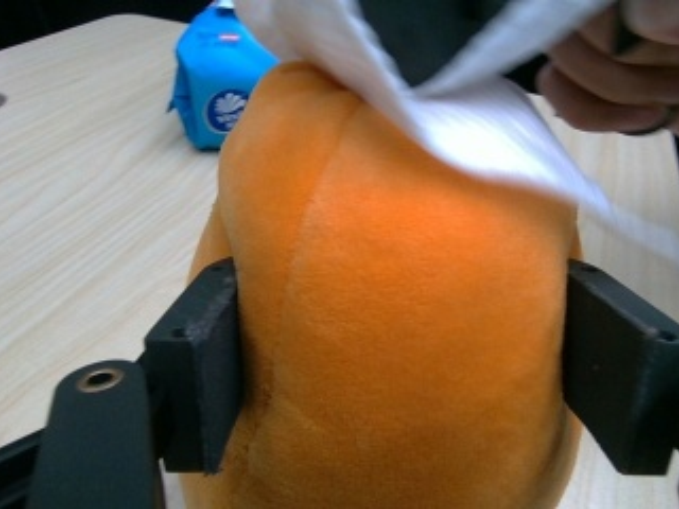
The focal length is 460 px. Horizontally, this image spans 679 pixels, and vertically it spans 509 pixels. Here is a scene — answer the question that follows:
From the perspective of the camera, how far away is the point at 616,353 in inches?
2.82

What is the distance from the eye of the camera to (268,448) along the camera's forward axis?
0.08 m

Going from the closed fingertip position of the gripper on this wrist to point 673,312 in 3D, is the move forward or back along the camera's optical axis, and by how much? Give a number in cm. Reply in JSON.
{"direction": "forward", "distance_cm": 11.2}

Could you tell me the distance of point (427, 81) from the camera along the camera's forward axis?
0.282ft

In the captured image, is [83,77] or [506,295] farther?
[83,77]

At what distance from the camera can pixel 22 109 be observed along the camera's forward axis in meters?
0.36

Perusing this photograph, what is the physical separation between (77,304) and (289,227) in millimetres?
186

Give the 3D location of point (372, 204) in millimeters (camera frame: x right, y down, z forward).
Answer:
(5, -8, 71)

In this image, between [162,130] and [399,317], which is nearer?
[399,317]

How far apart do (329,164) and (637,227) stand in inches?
10.75

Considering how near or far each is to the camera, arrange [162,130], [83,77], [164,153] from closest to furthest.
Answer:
[164,153] → [162,130] → [83,77]

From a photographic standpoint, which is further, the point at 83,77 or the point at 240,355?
the point at 83,77

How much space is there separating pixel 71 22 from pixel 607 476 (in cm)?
149.1

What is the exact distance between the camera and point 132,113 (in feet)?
1.19

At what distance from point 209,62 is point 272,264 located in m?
0.25

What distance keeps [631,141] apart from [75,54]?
1.664 ft

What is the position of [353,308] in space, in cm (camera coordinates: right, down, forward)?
(0.2, 0.8, 7.1)

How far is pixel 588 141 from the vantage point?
1.168 feet

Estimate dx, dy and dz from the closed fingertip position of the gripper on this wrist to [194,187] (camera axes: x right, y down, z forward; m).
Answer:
(-0.104, -0.049, 0.177)

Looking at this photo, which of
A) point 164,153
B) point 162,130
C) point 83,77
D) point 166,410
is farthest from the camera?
point 83,77

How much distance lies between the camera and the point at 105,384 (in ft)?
0.21

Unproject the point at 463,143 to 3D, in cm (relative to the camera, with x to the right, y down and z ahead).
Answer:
(2.1, -1.9, 7.7)

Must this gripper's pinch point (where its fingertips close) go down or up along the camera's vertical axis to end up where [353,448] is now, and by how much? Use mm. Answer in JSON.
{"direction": "down", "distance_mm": 23}

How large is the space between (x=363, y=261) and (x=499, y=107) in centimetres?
4.9

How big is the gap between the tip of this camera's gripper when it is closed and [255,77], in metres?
0.22

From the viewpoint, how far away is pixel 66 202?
0.28 meters

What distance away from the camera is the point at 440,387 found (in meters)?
0.07
